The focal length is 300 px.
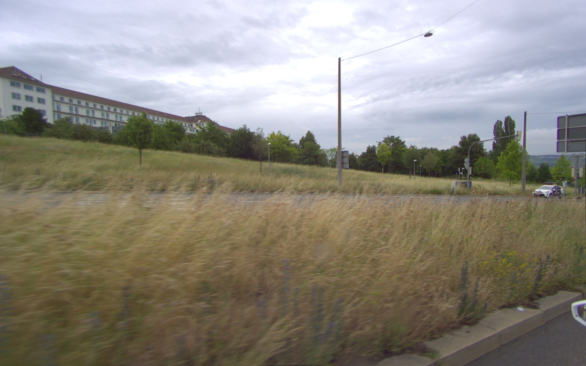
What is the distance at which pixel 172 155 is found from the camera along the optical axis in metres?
41.5

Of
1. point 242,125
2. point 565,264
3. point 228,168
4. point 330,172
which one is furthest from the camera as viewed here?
point 242,125

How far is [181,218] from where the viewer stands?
152 inches

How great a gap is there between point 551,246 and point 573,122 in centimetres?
1153

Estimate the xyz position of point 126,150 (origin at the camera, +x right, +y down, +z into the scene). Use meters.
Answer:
(-21.34, -4.18, 37.94)

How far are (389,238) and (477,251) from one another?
1402 millimetres

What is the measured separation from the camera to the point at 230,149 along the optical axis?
7883 centimetres

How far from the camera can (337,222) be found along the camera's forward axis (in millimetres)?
5083

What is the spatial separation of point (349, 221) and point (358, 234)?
28 centimetres

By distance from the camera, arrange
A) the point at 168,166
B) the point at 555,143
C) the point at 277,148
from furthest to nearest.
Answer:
the point at 277,148 → the point at 168,166 → the point at 555,143

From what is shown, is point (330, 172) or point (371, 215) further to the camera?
point (330, 172)

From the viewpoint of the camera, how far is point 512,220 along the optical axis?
23.9 feet

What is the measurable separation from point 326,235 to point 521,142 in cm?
4845

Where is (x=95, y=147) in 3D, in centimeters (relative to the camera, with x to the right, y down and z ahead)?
(-2424, -443, 3656)

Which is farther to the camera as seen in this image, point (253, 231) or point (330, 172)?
point (330, 172)

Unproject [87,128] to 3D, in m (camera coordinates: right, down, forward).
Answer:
(-30.96, -8.13, 44.69)

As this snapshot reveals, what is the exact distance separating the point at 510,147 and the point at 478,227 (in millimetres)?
54419

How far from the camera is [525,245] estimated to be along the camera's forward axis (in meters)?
5.48

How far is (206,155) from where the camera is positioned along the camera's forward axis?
149 feet

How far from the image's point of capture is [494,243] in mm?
5233

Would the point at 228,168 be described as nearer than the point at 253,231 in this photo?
No

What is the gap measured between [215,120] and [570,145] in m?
71.4

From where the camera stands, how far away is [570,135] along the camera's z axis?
513 inches
